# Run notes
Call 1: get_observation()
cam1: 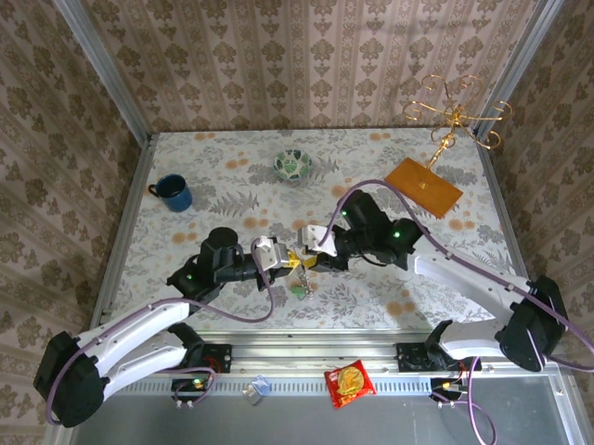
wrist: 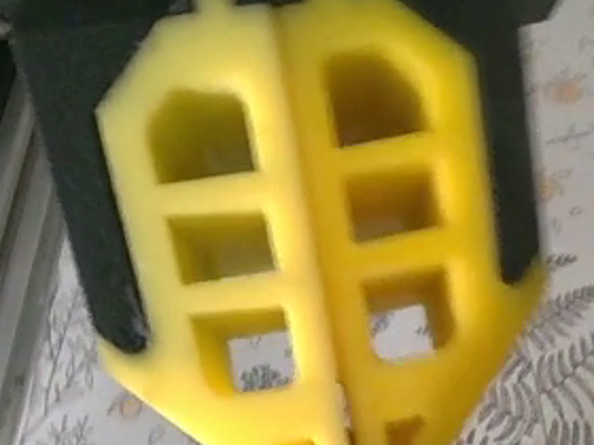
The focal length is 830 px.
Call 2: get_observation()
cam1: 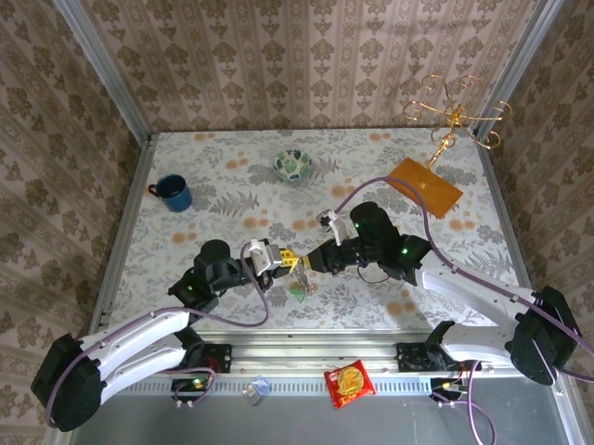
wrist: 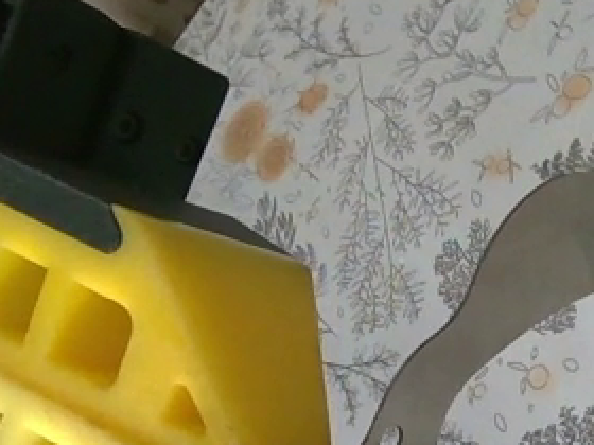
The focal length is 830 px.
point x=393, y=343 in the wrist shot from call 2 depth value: 354 mm.
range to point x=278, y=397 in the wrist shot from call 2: 101 mm.
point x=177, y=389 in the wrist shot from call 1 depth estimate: 92 mm.
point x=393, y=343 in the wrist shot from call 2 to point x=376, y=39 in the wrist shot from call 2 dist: 175 mm.
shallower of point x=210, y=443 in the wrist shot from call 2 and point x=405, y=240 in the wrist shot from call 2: Point x=210, y=443 in the wrist shot from call 2.
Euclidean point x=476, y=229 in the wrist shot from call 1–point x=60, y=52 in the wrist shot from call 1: 48 mm.
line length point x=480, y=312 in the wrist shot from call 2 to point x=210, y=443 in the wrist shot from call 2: 48 mm.
